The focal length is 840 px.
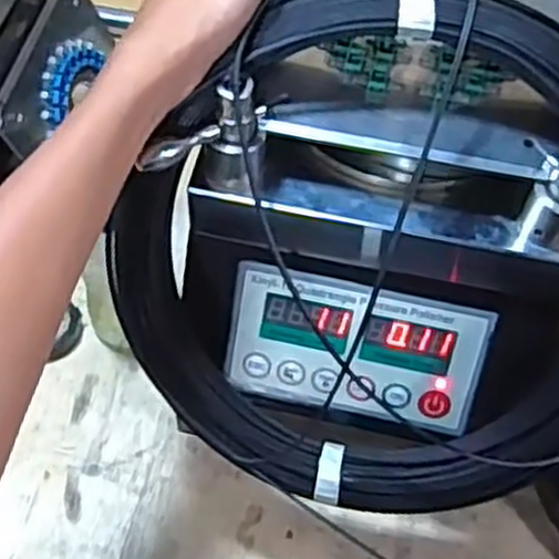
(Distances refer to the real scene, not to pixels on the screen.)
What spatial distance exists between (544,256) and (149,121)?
221 mm

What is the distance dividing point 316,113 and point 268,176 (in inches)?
1.77

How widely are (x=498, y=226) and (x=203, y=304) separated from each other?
0.188 m

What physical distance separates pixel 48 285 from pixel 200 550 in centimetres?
32.1

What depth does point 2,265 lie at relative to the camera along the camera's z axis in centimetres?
32.0

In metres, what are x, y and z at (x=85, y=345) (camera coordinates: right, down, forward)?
(-0.155, 0.053, 0.663)

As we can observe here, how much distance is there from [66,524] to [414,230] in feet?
1.099

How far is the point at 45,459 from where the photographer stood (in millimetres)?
621

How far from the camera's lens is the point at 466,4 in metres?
0.404

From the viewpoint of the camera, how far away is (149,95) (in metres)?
0.374

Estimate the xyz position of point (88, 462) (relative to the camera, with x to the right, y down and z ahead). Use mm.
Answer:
(-144, 137, 622)

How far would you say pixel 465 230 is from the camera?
0.455m

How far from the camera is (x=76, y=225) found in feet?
1.154

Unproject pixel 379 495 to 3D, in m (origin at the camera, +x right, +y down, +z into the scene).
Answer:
(0.057, 0.125, 0.491)

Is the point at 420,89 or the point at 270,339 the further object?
the point at 270,339

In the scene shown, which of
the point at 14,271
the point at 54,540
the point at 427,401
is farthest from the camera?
the point at 54,540

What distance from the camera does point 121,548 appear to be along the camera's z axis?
0.589m

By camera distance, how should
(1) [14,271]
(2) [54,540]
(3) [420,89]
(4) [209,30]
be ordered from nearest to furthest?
1. (1) [14,271]
2. (4) [209,30]
3. (3) [420,89]
4. (2) [54,540]

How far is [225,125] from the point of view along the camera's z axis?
0.431 m

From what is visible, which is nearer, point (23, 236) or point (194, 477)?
point (23, 236)

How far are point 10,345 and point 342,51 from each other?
25.3 centimetres

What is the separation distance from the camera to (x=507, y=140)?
1.443 feet

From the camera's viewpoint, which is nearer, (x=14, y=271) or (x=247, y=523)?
(x=14, y=271)
